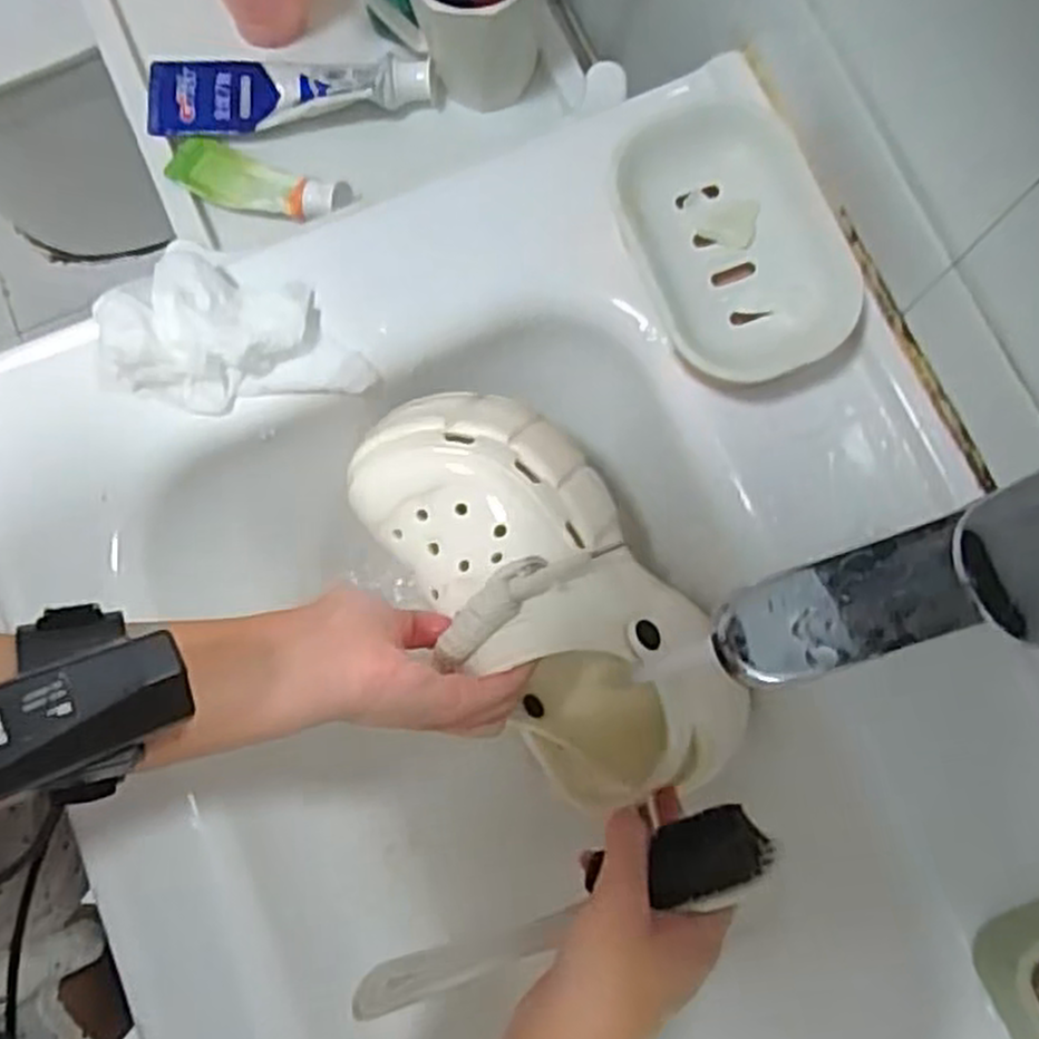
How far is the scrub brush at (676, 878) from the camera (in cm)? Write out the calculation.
Edges: (355, 990), (770, 838)
Physical size across the view ≈ 20.4 cm
Size in the image = sqrt((770 - 355)^2 + (990 - 838)^2) = 442 px
Focal length ≈ 890 px
Distance from the camera = focal length * physical size / size in the image = 890 * 20.4 / 442 = 41.1 cm
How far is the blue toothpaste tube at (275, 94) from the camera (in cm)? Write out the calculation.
Edges: (147, 100), (437, 91)
Physical size across the view ≈ 19.9 cm
Size in the image = sqrt((437 - 147)^2 + (100 - 91)^2) = 290 px
Distance from the camera = focal length * physical size / size in the image = 890 * 19.9 / 290 = 61.1 cm
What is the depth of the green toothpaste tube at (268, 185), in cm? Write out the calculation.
Edges: (173, 145), (349, 204)
Physical size across the view ≈ 12.3 cm
Size in the image = sqrt((349 - 173)^2 + (204 - 145)^2) = 186 px
Distance from the camera = focal length * physical size / size in the image = 890 * 12.3 / 186 = 58.9 cm
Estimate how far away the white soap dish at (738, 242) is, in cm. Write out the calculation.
Edges: (677, 110), (794, 372)
Physical size across the view ≈ 14.4 cm
Size in the image = sqrt((794 - 677)^2 + (372 - 110)^2) = 287 px
Distance from the camera = focal length * physical size / size in the image = 890 * 14.4 / 287 = 44.7 cm
